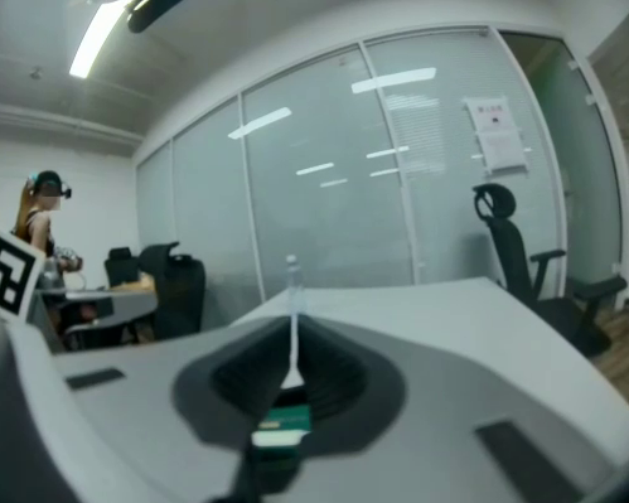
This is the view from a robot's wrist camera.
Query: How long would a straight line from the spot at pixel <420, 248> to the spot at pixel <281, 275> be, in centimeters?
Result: Straight line: 93.8 centimeters.
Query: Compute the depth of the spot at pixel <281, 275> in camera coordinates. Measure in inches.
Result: 54.3 inches or so.
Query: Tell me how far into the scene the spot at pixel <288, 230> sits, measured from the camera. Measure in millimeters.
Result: I'd estimate 1304 millimeters.
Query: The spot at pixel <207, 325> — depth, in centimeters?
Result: Close to 178.9 centimeters.
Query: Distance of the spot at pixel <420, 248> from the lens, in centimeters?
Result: 104.4 centimeters or so.
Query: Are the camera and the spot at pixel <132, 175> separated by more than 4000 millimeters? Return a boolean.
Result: false
